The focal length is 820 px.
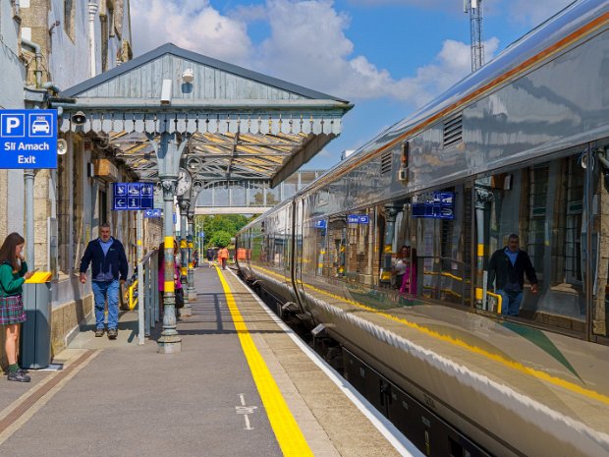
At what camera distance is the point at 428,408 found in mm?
5953

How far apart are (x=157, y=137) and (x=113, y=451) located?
6.12 meters

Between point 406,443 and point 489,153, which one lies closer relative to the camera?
point 489,153

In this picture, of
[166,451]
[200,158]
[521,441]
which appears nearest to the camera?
[521,441]

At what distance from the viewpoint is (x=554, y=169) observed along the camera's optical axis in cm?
379

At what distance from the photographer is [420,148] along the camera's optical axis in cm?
609

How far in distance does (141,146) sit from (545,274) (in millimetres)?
12849

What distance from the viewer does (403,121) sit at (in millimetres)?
7055

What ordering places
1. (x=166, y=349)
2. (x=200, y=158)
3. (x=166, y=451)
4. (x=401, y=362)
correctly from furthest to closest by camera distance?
(x=200, y=158) → (x=166, y=349) → (x=401, y=362) → (x=166, y=451)

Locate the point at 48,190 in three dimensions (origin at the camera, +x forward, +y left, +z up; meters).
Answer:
(11.30, 3.54, 0.53)

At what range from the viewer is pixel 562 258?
3682 mm

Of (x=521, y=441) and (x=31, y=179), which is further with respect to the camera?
(x=31, y=179)

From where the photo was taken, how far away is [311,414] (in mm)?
6469

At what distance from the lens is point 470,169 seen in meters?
4.90

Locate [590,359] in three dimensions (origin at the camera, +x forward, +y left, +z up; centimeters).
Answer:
(333, -117, -53)

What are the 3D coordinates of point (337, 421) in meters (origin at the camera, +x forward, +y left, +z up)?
(6.20, -0.25, -1.46)

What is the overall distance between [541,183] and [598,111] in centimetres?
61

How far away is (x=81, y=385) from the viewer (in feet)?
26.7

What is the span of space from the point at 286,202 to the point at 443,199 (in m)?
13.1

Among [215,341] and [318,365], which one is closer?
[318,365]

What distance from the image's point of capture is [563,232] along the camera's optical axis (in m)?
3.70

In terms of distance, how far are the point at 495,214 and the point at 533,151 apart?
590mm

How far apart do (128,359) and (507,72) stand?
6.94 meters
